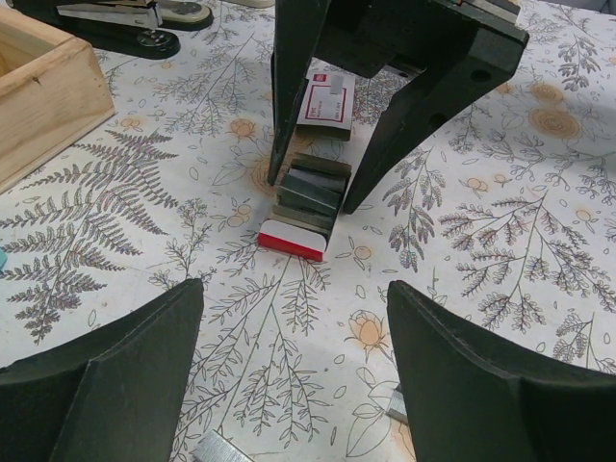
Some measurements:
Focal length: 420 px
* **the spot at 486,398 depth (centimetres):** 7
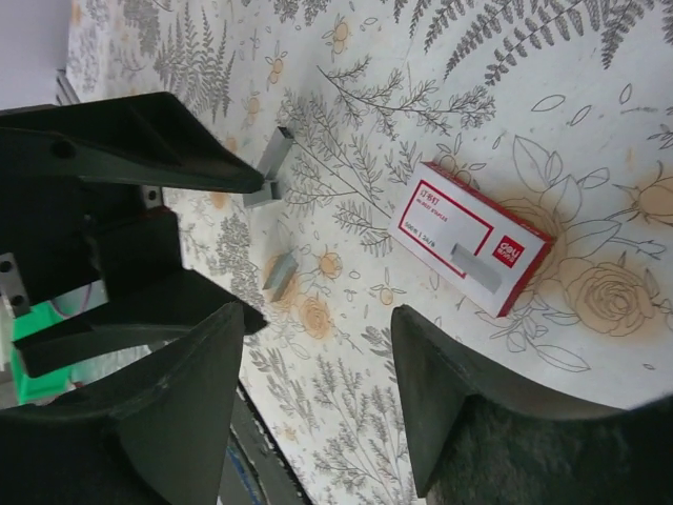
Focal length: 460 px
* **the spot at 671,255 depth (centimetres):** 15
